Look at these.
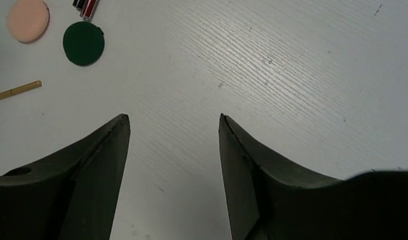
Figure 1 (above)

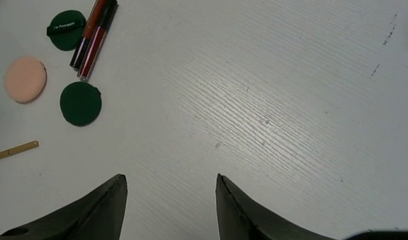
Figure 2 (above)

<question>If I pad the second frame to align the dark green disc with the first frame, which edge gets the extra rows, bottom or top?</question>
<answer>bottom</answer>
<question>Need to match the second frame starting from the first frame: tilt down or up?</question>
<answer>up</answer>
